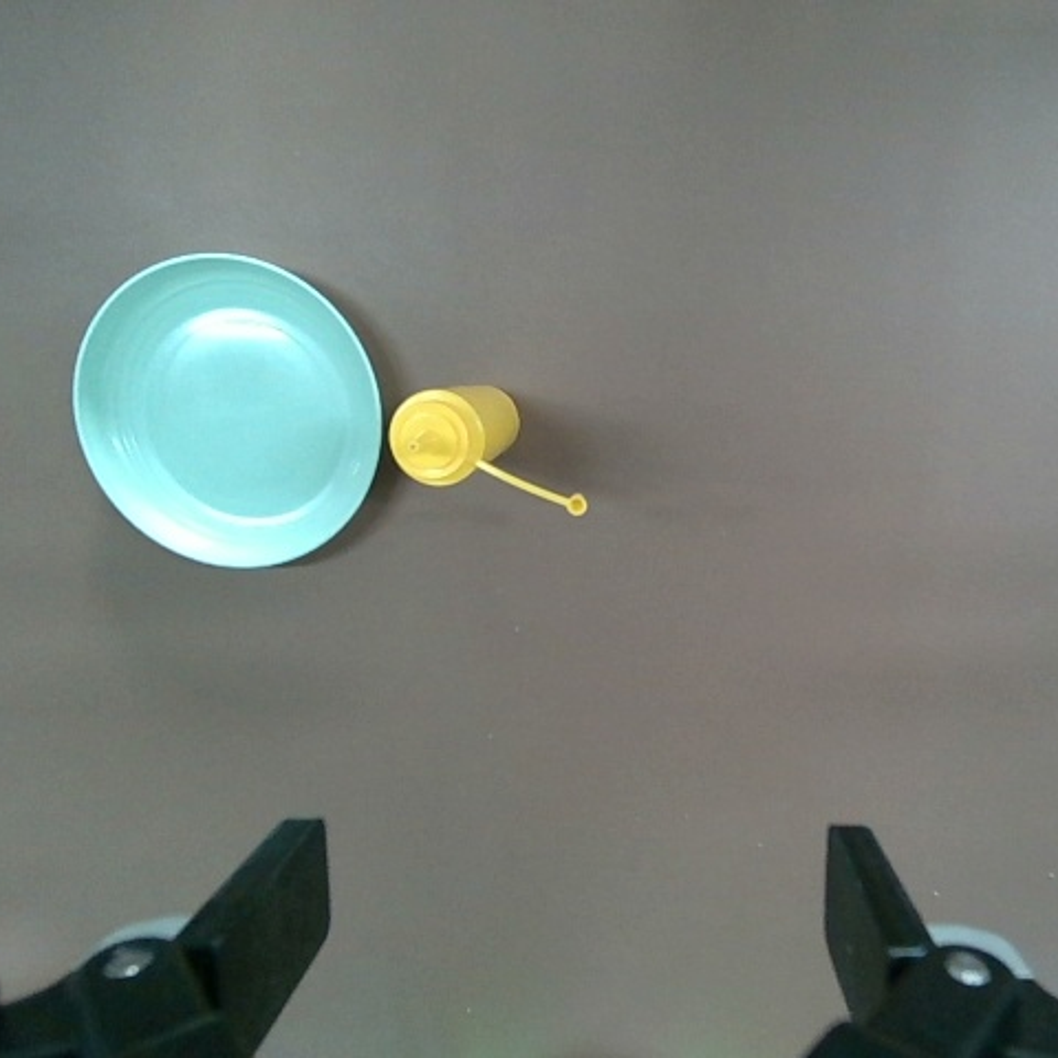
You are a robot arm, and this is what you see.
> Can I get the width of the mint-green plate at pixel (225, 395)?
Just about 19.4 cm.
